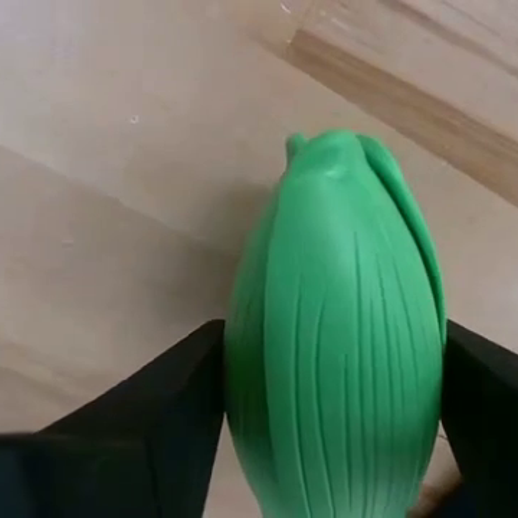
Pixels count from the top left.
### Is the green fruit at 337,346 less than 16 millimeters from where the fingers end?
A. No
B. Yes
A. No

